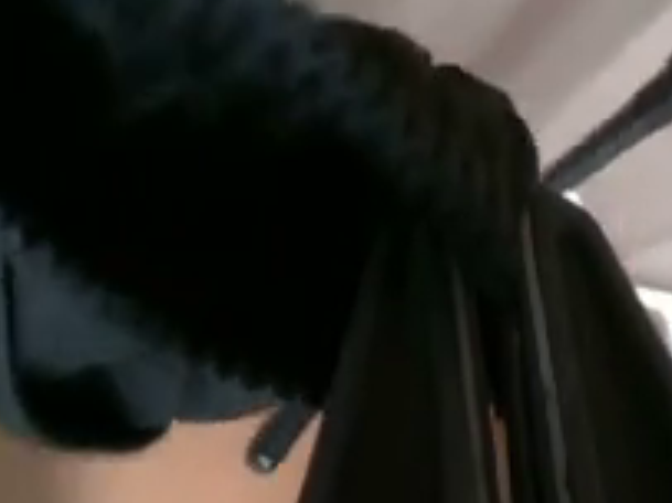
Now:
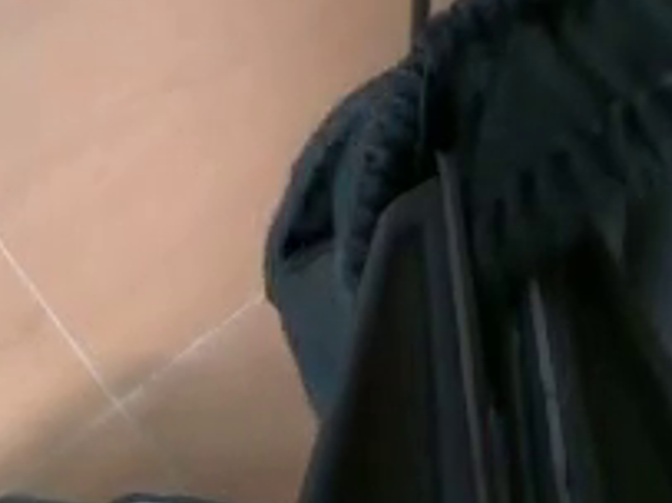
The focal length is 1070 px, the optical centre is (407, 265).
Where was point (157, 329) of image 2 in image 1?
out of view
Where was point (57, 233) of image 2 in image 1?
out of view
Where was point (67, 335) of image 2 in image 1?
out of view
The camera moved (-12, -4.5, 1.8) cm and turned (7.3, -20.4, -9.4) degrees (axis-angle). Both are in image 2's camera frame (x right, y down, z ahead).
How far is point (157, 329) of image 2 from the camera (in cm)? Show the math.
Match in image 1: out of view, so can't triangulate
Depth by eye ≈ 123.8 cm
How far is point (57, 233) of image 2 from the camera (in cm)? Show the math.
Match in image 1: out of view, so can't triangulate
Depth by eye ≈ 127.5 cm
